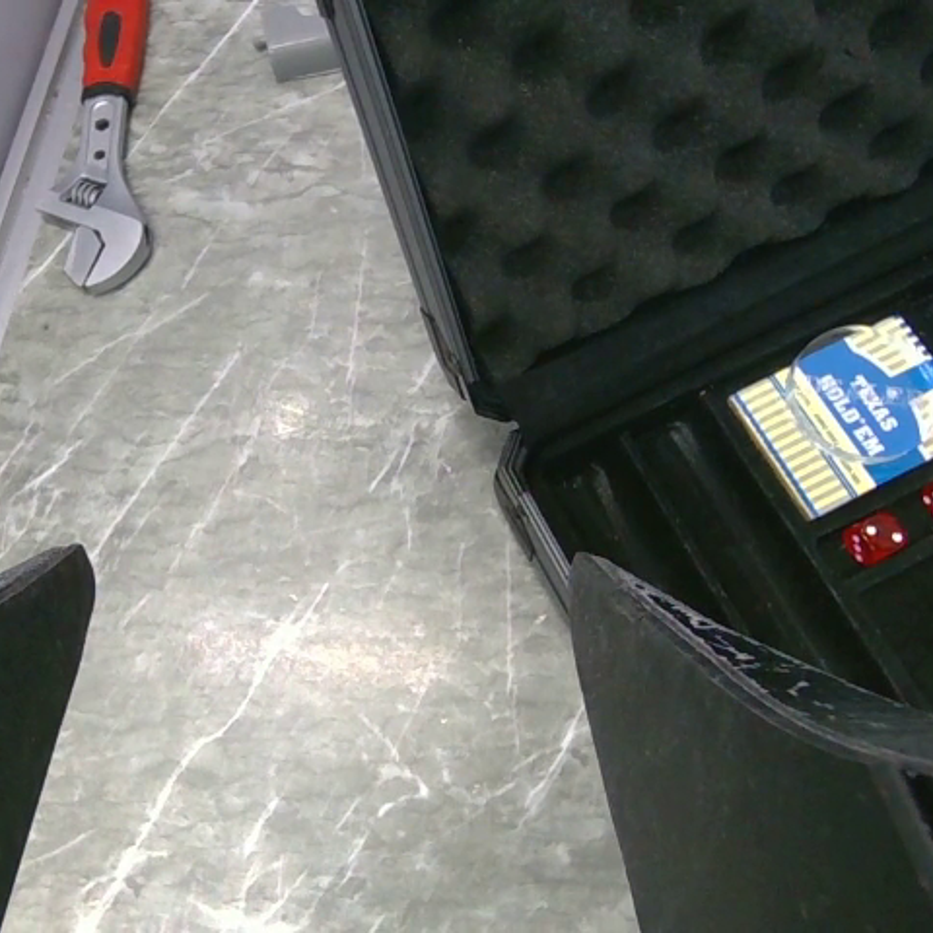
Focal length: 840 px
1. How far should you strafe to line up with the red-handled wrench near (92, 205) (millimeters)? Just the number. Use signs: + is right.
-147
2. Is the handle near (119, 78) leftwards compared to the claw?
Yep
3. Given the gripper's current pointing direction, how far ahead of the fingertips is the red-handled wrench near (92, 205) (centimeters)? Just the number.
32.7
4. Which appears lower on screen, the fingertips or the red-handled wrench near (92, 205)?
The fingertips
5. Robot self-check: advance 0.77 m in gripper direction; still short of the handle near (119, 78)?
Nope
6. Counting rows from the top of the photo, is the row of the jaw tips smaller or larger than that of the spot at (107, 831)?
Smaller
